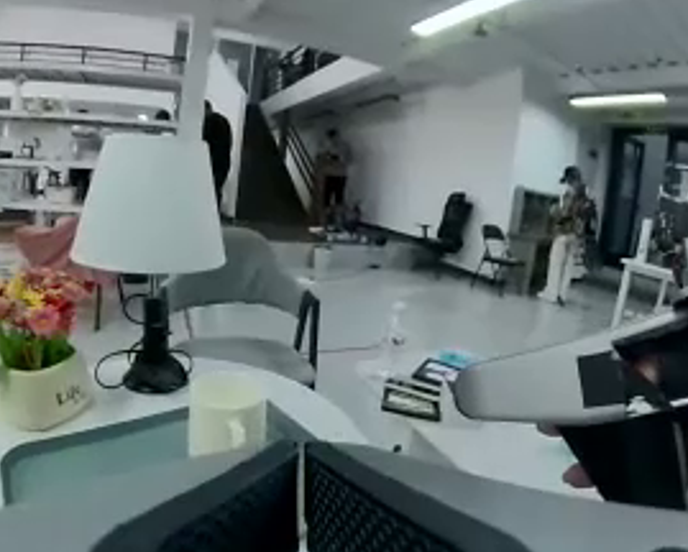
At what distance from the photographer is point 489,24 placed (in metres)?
3.089

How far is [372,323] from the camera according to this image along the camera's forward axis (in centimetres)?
305.5

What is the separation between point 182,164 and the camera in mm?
442

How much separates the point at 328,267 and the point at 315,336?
349.0cm

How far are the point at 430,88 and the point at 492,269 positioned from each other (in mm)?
2708

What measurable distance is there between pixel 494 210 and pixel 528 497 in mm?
5174

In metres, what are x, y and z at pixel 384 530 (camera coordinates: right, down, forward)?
(0.009, 0.053, 0.074)

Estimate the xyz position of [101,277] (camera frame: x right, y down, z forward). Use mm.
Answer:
(-1467, 19, 2074)

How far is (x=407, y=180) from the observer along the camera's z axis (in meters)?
5.633

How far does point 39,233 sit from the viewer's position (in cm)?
187.1

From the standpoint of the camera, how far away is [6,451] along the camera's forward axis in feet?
1.013

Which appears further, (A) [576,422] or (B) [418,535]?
(A) [576,422]

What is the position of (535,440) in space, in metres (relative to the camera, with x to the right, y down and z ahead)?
(0.507, 0.433, 0.939)

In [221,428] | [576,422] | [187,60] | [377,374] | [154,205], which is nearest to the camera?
[576,422]

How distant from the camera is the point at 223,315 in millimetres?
2769

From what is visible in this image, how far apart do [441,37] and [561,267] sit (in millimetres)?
2917

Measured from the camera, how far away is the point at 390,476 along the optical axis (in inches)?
3.49

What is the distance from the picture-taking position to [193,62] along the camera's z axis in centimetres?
330.9

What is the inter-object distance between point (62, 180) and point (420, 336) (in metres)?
3.452

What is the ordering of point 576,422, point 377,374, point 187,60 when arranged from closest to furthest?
point 576,422, point 377,374, point 187,60

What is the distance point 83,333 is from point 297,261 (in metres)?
2.811

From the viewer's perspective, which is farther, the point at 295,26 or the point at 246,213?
the point at 246,213

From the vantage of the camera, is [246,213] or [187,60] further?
[246,213]
